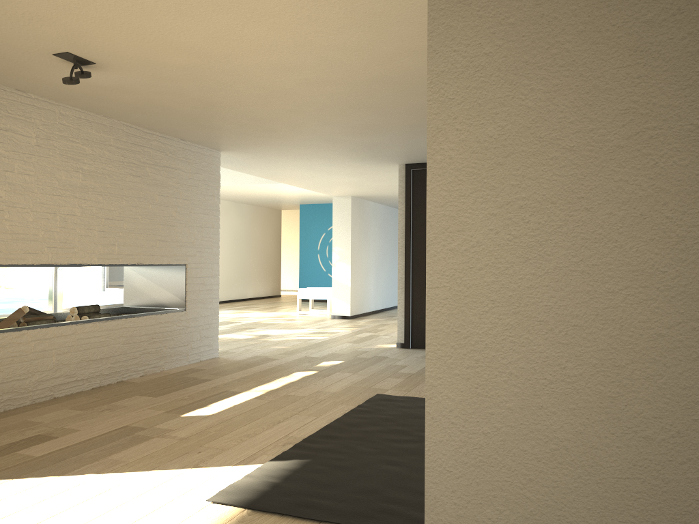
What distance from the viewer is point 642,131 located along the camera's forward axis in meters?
1.17

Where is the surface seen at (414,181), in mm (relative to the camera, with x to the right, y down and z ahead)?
(683, -766, 6406)

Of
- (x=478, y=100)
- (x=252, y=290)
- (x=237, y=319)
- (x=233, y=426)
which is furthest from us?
(x=252, y=290)

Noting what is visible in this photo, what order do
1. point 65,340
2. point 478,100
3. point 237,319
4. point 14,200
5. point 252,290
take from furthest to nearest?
point 252,290, point 237,319, point 65,340, point 14,200, point 478,100

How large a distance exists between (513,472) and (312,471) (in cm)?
152

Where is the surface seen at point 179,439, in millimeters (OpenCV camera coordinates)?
(-869, 947, 3087)

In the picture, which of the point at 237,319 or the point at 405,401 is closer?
the point at 405,401

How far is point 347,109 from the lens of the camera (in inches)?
163

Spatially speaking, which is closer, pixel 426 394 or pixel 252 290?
pixel 426 394

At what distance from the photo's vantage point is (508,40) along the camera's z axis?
1263mm

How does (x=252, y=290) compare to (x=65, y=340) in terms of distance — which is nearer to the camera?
(x=65, y=340)

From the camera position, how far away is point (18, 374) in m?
3.72

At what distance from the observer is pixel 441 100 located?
4.31 ft

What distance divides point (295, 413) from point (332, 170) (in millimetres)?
3768

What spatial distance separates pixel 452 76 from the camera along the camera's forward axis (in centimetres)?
130

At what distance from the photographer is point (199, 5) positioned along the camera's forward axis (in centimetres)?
246

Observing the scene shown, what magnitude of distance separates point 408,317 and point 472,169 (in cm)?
515

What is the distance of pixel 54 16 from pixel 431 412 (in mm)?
2347

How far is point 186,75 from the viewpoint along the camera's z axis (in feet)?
11.1

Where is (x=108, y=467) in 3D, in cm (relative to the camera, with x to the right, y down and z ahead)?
(-107, 94, 267)

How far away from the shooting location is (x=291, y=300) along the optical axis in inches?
551

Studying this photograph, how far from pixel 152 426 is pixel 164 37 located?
6.69 ft

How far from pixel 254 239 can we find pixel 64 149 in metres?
10.1
